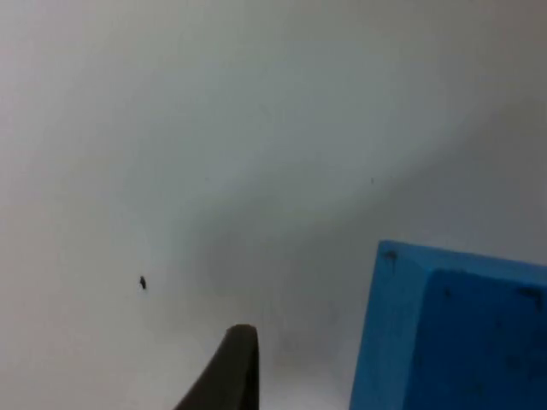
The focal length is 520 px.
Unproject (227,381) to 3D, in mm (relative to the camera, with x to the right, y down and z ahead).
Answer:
(-8, 27, 89)

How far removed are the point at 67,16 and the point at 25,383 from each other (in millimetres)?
97

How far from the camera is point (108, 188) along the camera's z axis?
136 millimetres

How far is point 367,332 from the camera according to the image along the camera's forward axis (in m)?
0.13

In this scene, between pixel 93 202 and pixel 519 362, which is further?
pixel 93 202

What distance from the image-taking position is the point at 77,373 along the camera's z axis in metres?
0.14

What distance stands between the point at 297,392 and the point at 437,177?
0.07m

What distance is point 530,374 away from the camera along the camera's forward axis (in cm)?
8.9

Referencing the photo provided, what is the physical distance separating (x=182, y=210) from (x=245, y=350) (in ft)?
0.16

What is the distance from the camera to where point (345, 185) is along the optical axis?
13.5cm

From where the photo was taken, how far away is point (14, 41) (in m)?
0.14

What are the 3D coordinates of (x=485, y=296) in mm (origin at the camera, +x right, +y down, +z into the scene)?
(36, 13, 89)

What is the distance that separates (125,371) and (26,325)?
0.03m

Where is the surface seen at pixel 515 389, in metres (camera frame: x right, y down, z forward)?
(0.041, 0.029, 0.089)

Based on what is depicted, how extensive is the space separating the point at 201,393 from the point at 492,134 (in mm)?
98

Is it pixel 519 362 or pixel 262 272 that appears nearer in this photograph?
pixel 519 362

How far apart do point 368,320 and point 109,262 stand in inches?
2.70

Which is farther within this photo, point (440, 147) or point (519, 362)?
point (440, 147)

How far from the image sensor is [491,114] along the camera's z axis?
13.4cm

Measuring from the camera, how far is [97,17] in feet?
0.44

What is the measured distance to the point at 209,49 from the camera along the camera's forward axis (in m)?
0.14
